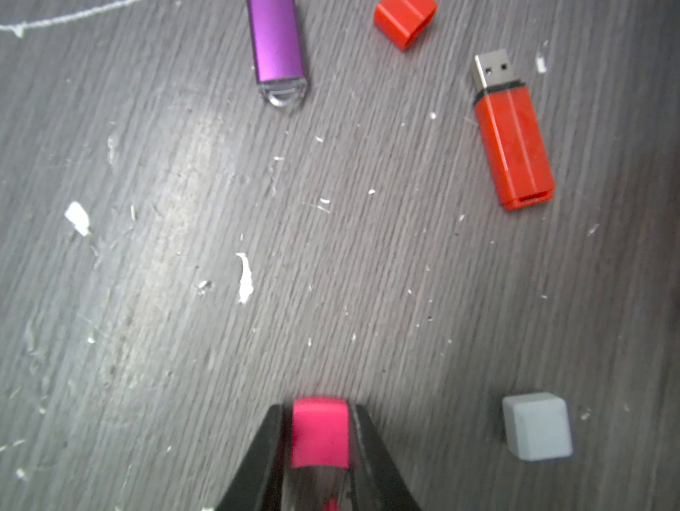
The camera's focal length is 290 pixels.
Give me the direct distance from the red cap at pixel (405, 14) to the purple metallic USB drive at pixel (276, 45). 4.7 cm.
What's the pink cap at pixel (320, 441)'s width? 1.7 cm.
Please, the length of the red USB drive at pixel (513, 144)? 5.3 cm.
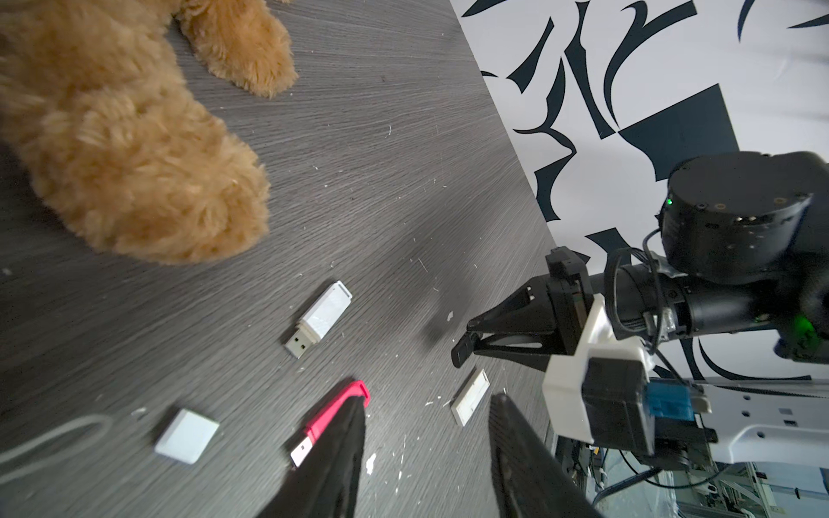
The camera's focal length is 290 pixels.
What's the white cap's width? 1.9 cm.
